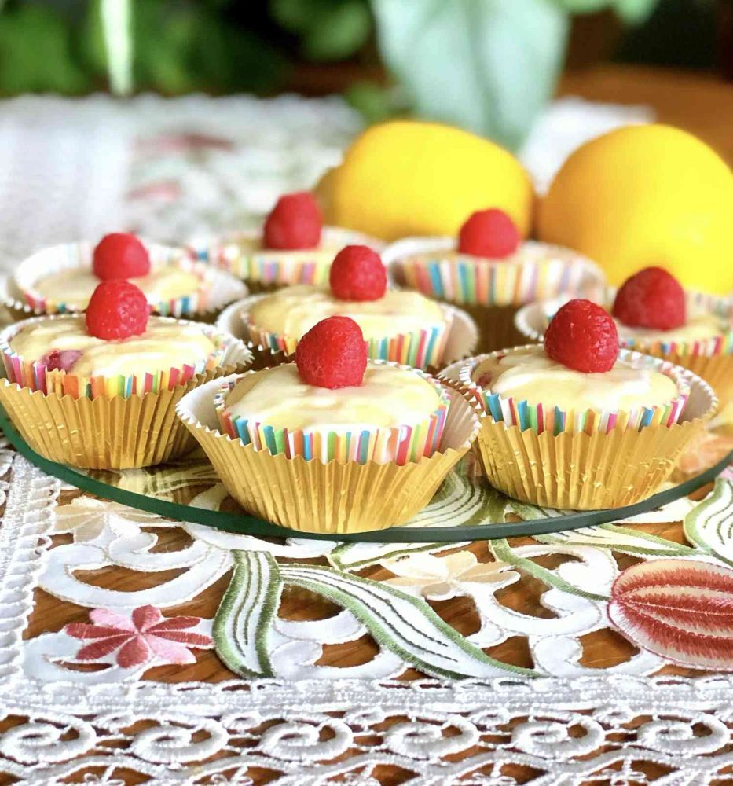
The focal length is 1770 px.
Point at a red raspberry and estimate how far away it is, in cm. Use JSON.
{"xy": [582, 337], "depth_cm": 49.0}
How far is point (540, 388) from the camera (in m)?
0.487
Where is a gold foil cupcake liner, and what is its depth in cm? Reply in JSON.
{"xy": [329, 481], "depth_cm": 45.4}
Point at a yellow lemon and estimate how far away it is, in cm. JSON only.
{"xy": [423, 181], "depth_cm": 66.1}
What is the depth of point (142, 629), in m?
0.421
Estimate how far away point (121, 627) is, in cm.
42.2
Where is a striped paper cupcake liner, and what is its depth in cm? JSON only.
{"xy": [341, 439], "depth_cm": 45.8}
